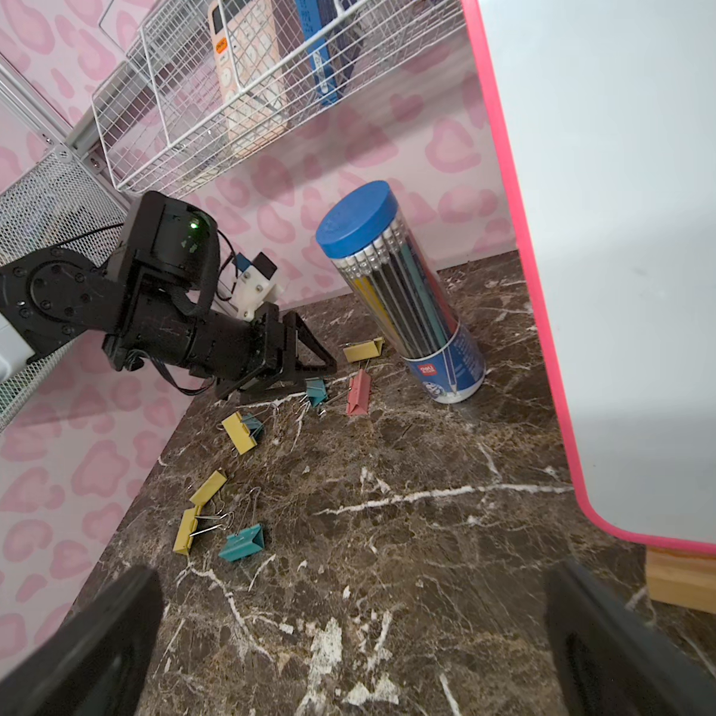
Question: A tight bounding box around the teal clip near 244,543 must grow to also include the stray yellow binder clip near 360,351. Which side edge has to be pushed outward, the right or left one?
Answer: right

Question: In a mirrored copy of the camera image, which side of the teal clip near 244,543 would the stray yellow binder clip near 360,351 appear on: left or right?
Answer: left

